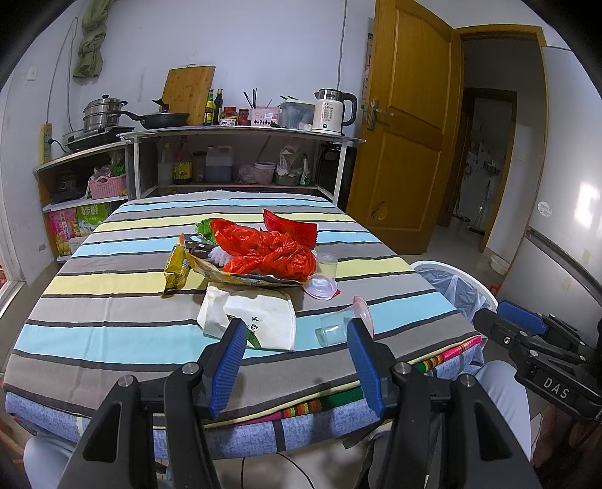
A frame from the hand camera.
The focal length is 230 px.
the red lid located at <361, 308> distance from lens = 20.0 cm
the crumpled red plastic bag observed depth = 24.3 cm
